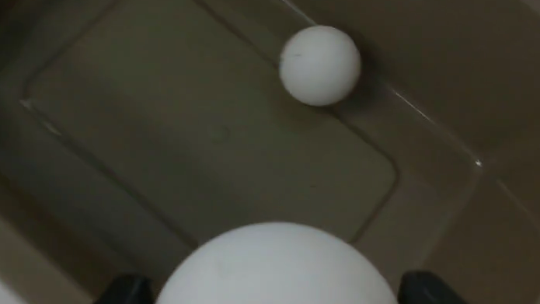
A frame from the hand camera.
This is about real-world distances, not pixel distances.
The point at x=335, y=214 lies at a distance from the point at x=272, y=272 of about 26.1 centimetres.
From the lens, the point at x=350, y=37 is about 39.5 centimetres away.
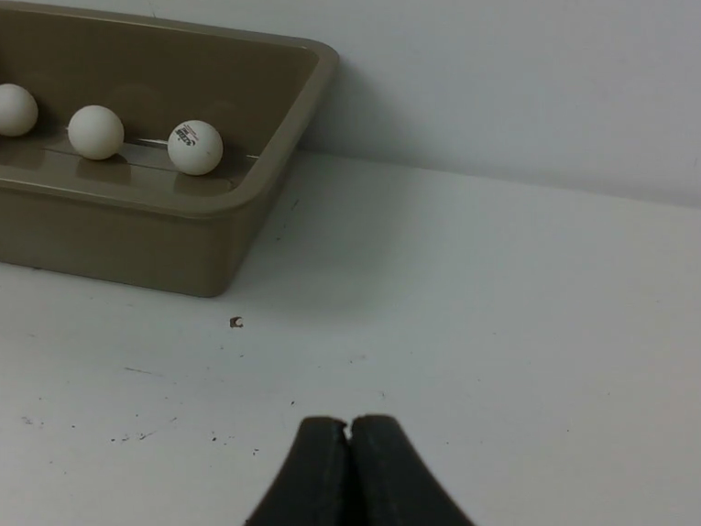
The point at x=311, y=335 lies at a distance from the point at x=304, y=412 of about 6.1 centimetres.
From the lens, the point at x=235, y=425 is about 43.4 centimetres away.
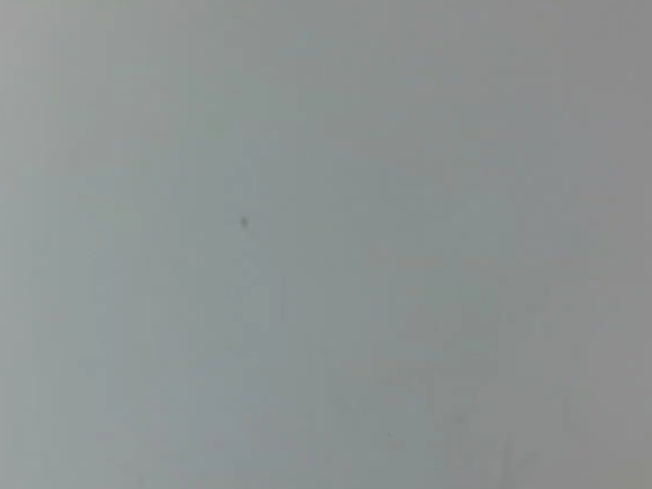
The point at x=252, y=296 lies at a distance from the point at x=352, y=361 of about 7.2 centimetres.
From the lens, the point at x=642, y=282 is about 55.9 centimetres away.
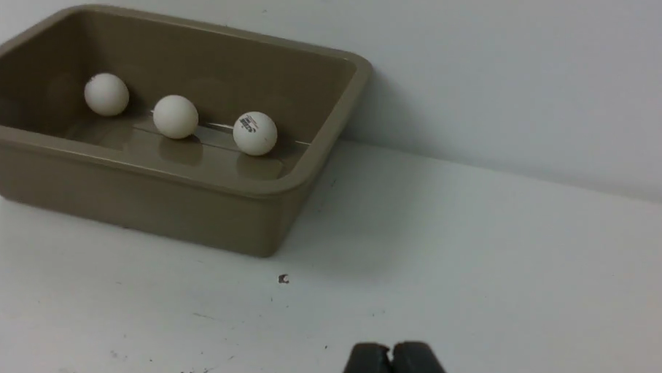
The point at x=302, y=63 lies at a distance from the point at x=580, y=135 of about 26.3 centimetres.
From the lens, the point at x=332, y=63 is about 60.7 centimetres away.
